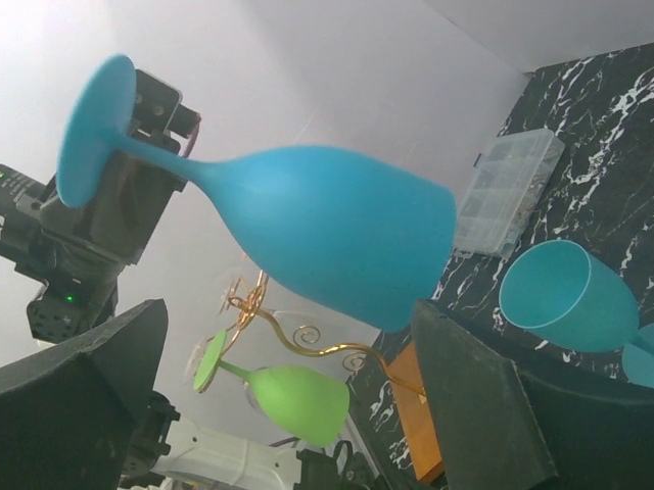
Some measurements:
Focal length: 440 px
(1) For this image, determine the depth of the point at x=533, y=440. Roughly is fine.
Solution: The camera is 3 inches from the point at x=533, y=440.
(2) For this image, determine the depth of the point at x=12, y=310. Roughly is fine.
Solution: The camera is 31 inches from the point at x=12, y=310.
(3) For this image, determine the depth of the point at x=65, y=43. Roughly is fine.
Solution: The camera is 28 inches from the point at x=65, y=43.
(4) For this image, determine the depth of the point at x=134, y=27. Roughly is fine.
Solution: The camera is 29 inches from the point at x=134, y=27.
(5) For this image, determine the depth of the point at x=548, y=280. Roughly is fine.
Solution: The camera is 16 inches from the point at x=548, y=280.
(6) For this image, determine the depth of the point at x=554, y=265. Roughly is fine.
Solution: The camera is 16 inches from the point at x=554, y=265.
